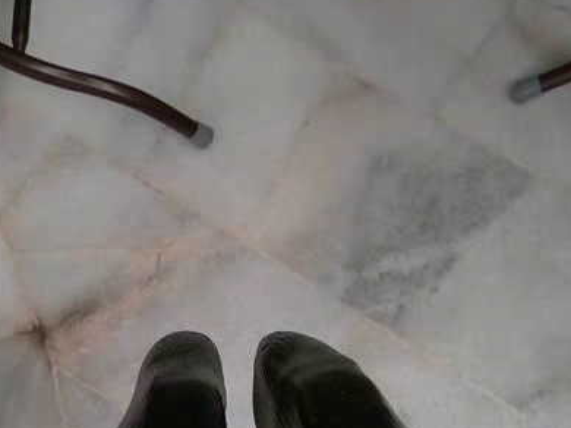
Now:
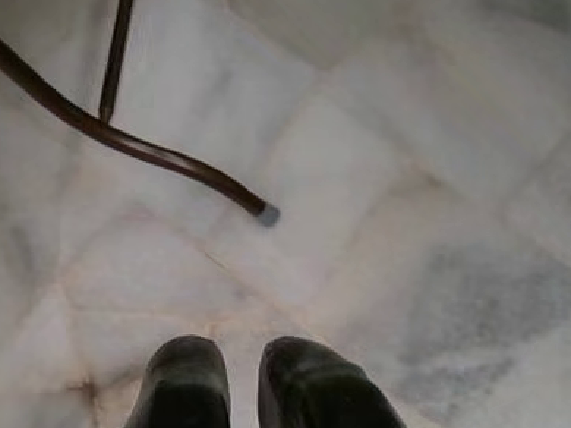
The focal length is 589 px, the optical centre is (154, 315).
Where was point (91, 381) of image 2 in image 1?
[40, 324]
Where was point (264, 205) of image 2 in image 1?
[197, 126]
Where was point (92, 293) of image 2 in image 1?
[32, 235]
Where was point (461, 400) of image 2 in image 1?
[408, 300]
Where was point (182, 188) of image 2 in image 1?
[113, 118]
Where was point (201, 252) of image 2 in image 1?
[138, 181]
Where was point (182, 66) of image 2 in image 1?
out of view
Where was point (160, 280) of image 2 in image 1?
[100, 214]
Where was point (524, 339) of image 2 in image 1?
[465, 233]
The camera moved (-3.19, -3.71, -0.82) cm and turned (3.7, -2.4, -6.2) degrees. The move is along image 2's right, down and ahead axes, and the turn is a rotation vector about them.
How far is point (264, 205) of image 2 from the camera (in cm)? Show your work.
In image 1: (197, 126)
Lens distortion: small
With the camera's turn undone = (197, 126) rotated by (-3.7, 2.4, 6.2) degrees = (239, 173)
Parallax in y = 173 - 205 = -32 px
Pixels from centre = 173 - 315 = -142 px
Depth = (focal length × move down - pixels from centre × move ahead) / parallax = (589 × (-3.71) - (-142) × (-0.82)) / (-32) = (-2185.19 - 116.44) / (-32) = -2301.63 / (-32) = 71.9 cm
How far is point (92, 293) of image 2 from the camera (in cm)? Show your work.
In image 1: (32, 235)
Lens distortion: small
With the camera's turn undone = (32, 235) rotated by (-3.7, 2.4, 6.2) degrees = (65, 263)
Parallax in y = 263 - 293 = -30 px
Pixels from centre = 263 - 315 = -52 px
Depth = (focal length × move down - pixels from centre × move ahead) / parallax = (589 × (-3.71) - (-52) × (-0.82)) / (-30) = (-2185.19 - 42.64) / (-30) = -2227.83 / (-30) = 74.3 cm
